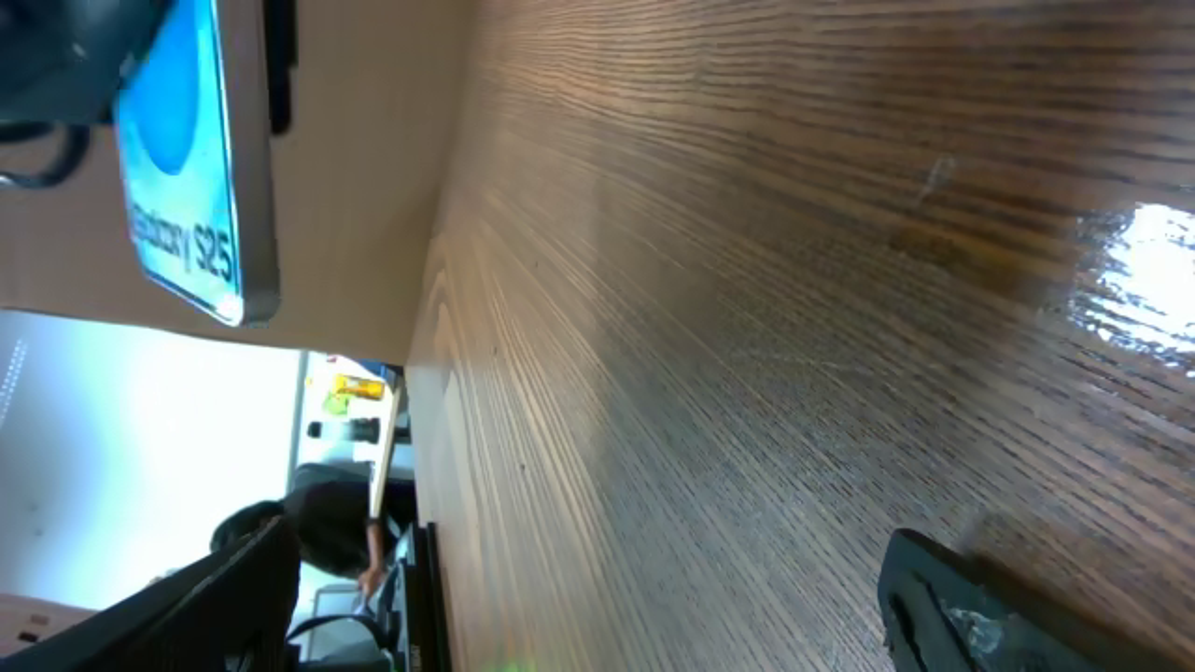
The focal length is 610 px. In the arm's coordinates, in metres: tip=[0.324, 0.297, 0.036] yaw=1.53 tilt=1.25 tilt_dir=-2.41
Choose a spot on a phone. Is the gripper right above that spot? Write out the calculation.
Phone: at (193, 101)
Spot straight below the gripper: (837, 554)
Offset right in the picture ≈ -0.013 m
Offset up in the picture ≈ 0.073 m
Picture right, in the arm's axes = (cos(yaw), sin(yaw)) = (cos(1.53), sin(1.53)) = (0.041, 0.999)
Picture up, in the arm's axes = (-sin(yaw), cos(yaw)) = (-0.999, 0.041)
Move = offset right × picture right + offset up × picture up = -0.013 × (0.041, 0.999) + 0.073 × (-0.999, 0.041) = (-0.073, -0.010) m
Goal = tip + move = (0.324, 0.297) + (-0.073, -0.010) = (0.251, 0.287) m
Length of the move = √((-0.073)² + (-0.010)²) = 0.074 m
Lined up (within 0.02 m)? 0.074 ≥ 0.02, so no
